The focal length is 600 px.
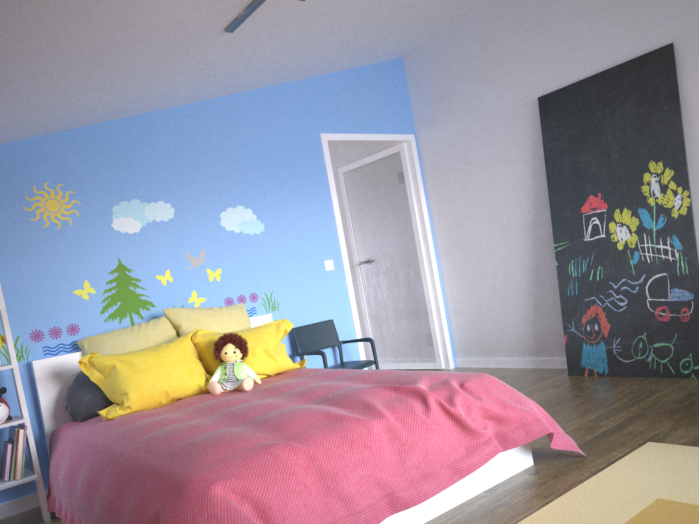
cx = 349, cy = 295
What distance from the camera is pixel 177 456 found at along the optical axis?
83.0 inches

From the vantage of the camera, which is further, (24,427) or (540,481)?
(24,427)

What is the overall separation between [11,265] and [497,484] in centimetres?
284

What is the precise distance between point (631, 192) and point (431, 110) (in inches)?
78.7

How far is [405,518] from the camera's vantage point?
86.9 inches

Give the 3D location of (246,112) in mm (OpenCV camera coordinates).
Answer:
(-753, -1333, 4401)

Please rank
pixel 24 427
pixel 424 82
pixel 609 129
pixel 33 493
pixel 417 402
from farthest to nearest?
1. pixel 424 82
2. pixel 609 129
3. pixel 33 493
4. pixel 24 427
5. pixel 417 402

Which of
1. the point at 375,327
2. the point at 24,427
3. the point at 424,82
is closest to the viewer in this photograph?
the point at 24,427

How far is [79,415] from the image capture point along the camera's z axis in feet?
10.5

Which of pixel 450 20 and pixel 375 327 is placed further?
pixel 375 327

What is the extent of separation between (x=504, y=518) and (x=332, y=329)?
2592 millimetres

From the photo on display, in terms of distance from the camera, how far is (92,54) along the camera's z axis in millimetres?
2613

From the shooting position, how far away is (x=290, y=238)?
4.54 m

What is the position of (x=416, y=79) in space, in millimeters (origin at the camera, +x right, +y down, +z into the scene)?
(593, -1903, 5327)

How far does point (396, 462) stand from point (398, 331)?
3669 mm

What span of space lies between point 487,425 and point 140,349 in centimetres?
203

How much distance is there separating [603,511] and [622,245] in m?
2.33

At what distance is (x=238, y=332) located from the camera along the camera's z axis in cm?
355

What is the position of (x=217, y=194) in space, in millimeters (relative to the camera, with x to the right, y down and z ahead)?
(-919, -704, 4207)

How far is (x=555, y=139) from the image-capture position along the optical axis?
4.29 meters

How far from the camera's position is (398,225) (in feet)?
18.4

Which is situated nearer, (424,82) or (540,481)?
(540,481)

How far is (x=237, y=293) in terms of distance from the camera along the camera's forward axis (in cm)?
423
